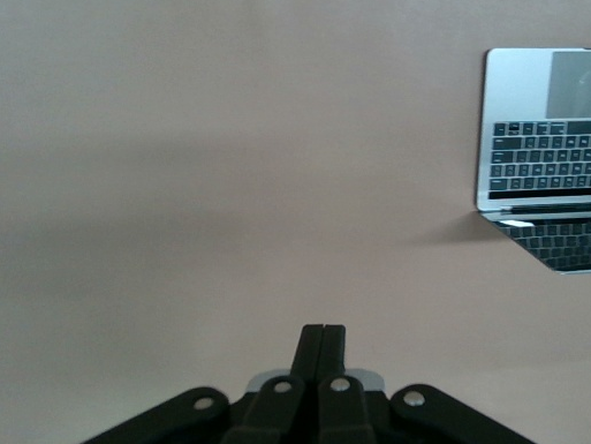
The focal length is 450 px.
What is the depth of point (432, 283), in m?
0.628
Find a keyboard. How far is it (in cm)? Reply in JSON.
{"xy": [568, 158], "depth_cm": 59.1}
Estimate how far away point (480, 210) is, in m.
0.598
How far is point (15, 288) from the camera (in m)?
0.571
